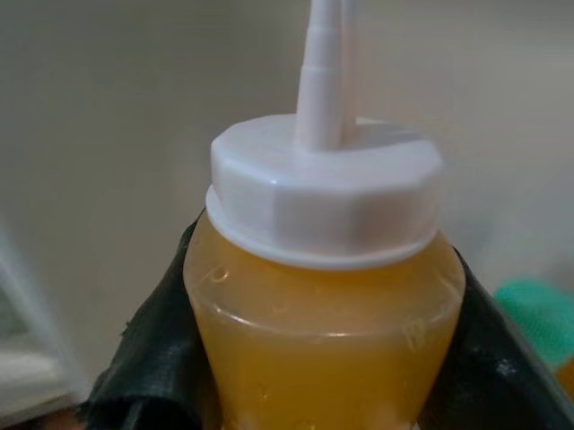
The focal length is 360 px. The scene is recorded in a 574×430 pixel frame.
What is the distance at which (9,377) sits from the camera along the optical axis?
0.327 m

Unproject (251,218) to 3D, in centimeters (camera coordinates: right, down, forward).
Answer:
(-0.5, 0.1, 5.6)

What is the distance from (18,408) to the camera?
32.6 centimetres

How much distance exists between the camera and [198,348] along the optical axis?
0.056 meters

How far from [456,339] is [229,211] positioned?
0.139ft

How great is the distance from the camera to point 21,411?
0.331m

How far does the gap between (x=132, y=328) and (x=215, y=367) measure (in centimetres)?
1.5

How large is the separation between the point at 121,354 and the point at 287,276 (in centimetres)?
2.7

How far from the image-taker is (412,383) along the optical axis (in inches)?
2.28

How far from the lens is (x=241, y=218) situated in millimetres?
57

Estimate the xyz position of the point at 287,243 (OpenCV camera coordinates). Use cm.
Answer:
(0.0, 0.5, 5.5)

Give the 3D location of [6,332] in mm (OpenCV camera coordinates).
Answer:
(-278, 122, 355)

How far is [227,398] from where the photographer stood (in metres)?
0.059

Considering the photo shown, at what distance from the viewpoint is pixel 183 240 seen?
0.215ft

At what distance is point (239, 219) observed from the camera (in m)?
0.057
